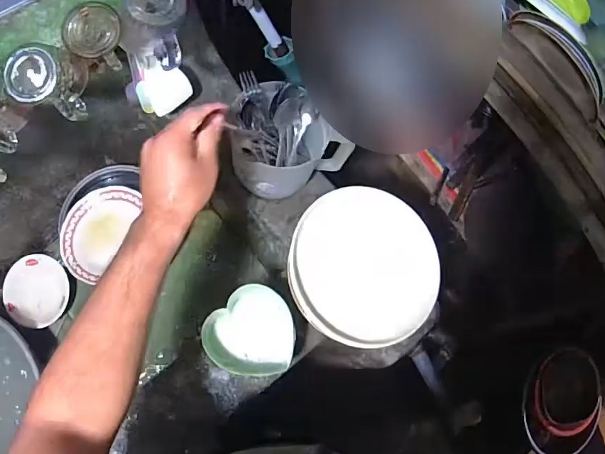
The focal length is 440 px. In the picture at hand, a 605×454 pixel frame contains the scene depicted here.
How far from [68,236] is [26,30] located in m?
0.450

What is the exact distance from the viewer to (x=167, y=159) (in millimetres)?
403

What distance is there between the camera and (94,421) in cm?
30.9

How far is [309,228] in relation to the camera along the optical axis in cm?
59.6

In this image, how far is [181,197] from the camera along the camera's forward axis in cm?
40.5

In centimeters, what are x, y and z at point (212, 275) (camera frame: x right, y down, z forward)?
(-19.4, 10.4, 92.6)

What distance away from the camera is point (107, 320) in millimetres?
350

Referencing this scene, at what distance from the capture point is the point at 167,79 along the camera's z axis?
2.011 feet

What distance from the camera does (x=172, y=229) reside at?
0.402 metres

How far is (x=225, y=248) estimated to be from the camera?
93.8cm

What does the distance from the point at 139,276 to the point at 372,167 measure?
119.5 centimetres

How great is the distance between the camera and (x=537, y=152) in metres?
0.740

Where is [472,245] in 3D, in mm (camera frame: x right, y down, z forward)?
(562, 49, 1360)

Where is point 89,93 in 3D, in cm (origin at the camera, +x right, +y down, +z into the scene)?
(-35.3, -24.1, 66.5)

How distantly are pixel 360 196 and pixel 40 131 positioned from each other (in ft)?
1.702
